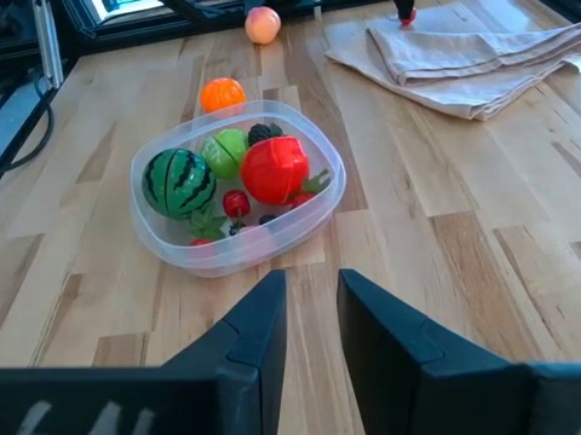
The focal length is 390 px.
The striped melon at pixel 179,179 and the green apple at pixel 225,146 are 0.050 m apart.
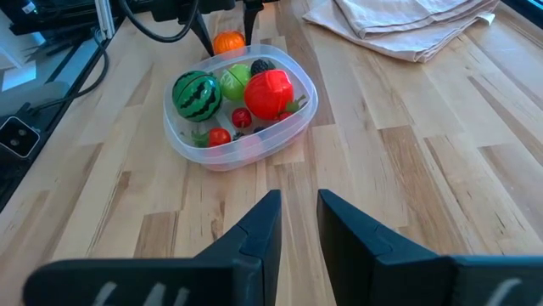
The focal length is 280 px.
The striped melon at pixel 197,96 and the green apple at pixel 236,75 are 0.053 m apart.
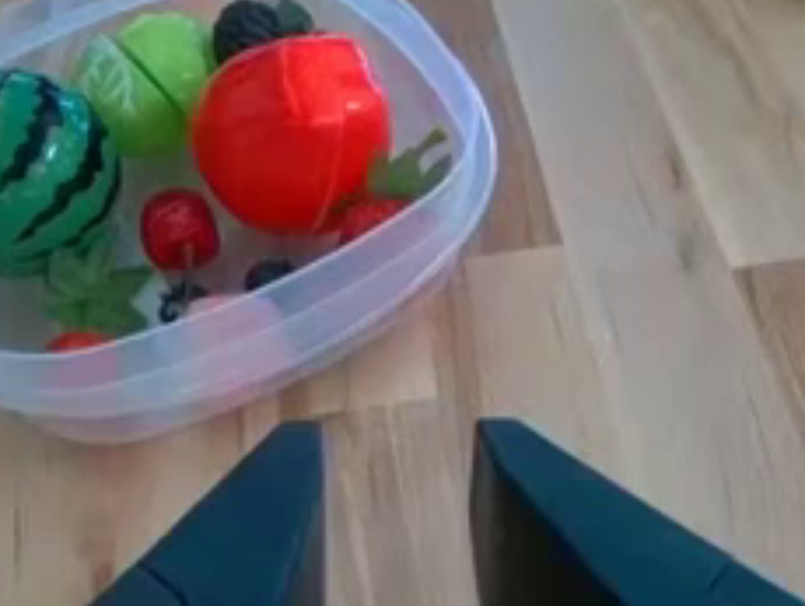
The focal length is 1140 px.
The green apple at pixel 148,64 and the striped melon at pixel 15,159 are 0.050 m apart.
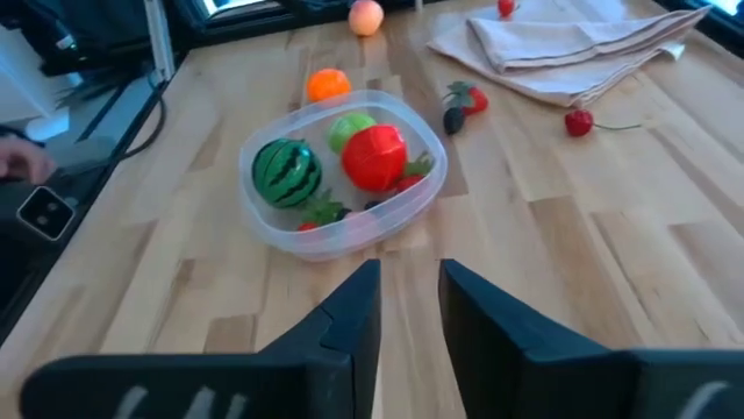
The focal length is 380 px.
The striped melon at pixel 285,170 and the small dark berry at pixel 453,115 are 0.181 m apart.
